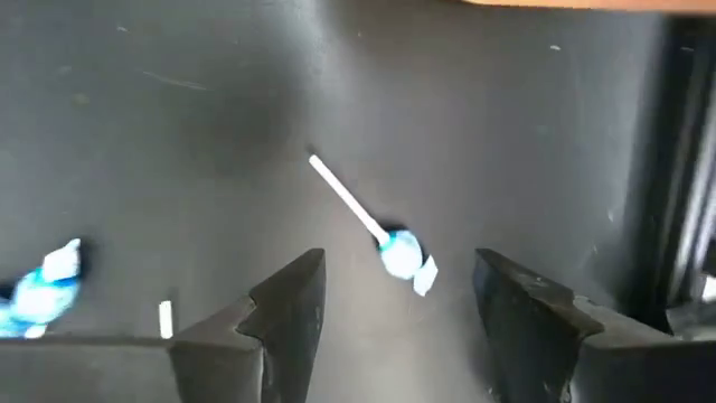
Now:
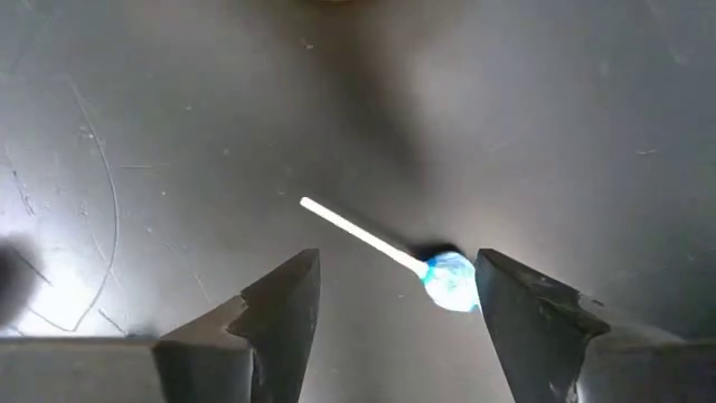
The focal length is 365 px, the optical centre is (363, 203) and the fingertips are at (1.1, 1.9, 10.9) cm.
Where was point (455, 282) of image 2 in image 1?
[406, 254]
